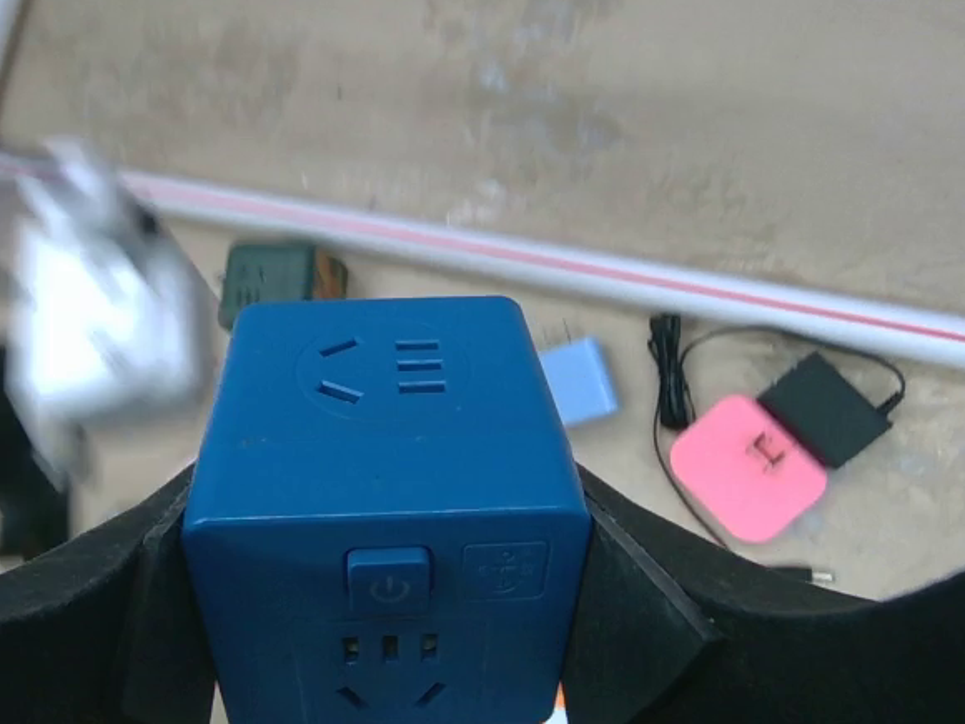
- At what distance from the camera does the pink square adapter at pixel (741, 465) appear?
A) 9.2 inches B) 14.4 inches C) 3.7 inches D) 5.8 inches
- B
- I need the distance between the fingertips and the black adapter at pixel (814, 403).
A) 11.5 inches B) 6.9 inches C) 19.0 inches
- A
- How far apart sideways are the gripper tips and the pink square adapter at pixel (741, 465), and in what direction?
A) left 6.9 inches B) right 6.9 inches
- B
